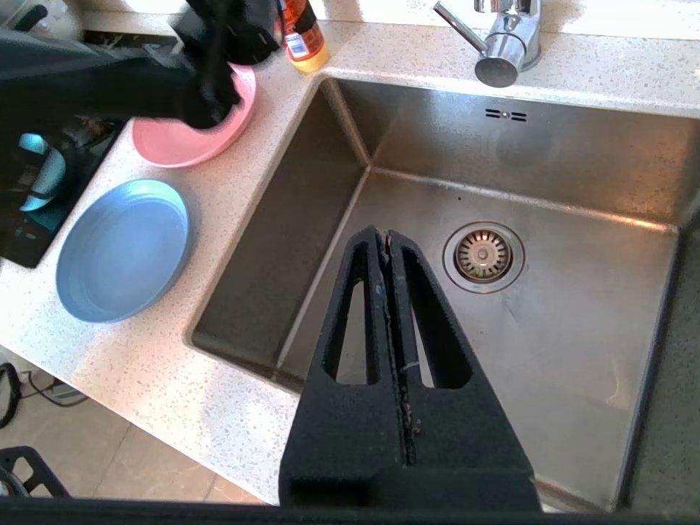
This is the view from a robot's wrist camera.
Q: Give the round drain's coordinates in the camera frame, in centimetres, with axes x right, y up, z backward.
A: (21.4, 1.3, -67.5)
